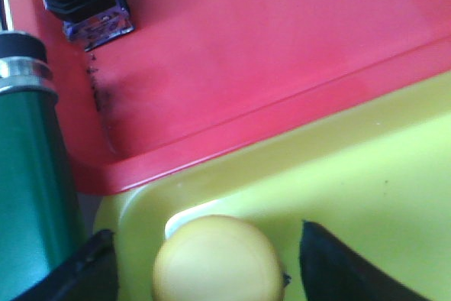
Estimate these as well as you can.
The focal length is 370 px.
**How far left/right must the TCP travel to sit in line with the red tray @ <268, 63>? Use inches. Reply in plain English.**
Roughly 1.2 inches to the right.

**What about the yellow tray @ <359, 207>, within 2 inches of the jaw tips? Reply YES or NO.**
NO.

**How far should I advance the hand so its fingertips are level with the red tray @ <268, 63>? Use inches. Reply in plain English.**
4.5 inches from the fingertips.

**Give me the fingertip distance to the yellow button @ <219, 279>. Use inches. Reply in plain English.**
My estimate: 0.4 inches.

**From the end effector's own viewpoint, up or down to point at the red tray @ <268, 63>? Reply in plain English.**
Head up to aim at the red tray @ <268, 63>.

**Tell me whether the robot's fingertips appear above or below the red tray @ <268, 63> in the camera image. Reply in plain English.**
The robot's fingertips appear below the red tray @ <268, 63> in the camera image.

